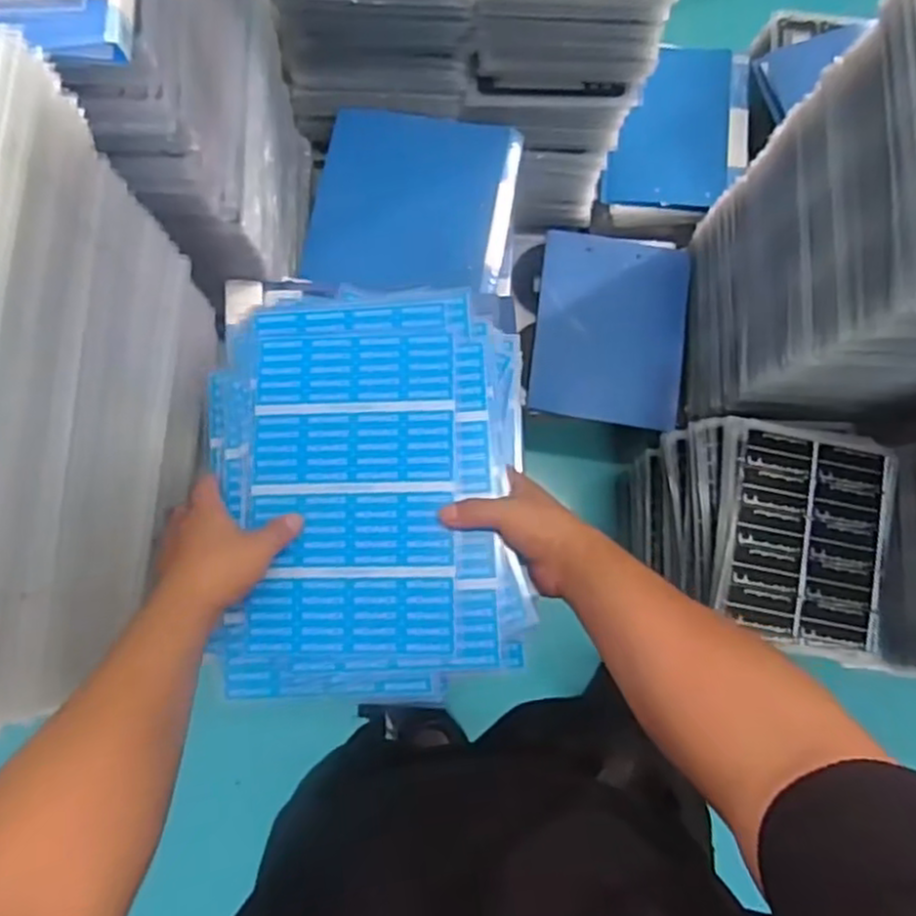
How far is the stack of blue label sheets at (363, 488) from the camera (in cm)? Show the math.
Edges: (371, 294), (371, 699)
Actual span ~ 33.6 cm
Span in pixels = 699 - 294 = 405 px
Focal length ~ 720 px
Depth = focal length * actual span / span in pixels = 720 * 33.6 / 405 = 59.7 cm
